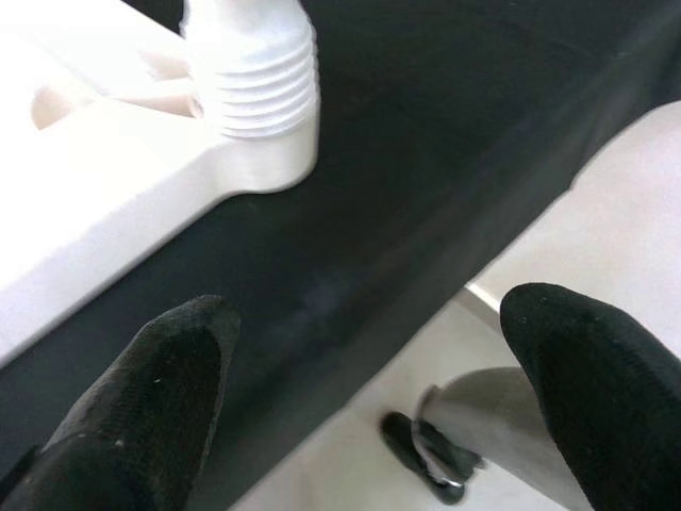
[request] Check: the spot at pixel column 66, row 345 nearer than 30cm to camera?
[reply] Yes
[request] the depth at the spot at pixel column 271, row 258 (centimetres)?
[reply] The depth is 23cm.
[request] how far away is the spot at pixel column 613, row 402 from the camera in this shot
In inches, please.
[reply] About 3in from the camera.
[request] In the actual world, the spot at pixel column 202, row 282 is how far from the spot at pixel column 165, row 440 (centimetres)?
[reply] About 16cm.
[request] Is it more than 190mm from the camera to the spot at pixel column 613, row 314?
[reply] No
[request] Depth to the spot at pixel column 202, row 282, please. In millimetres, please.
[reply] The spot at pixel column 202, row 282 sits about 217mm away.
